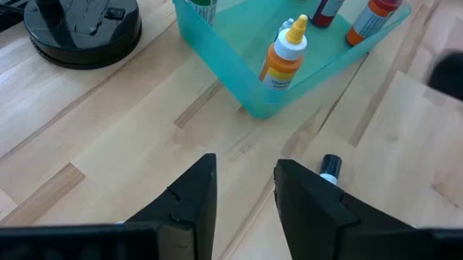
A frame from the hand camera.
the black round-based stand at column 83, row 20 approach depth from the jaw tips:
24.1 cm
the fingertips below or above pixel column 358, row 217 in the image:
above
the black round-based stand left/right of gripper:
left
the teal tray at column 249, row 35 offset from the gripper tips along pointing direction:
30.1 cm
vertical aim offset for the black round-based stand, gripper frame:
up 4.9 cm
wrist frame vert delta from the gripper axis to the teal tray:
up 2.8 cm
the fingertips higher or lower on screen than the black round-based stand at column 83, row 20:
lower
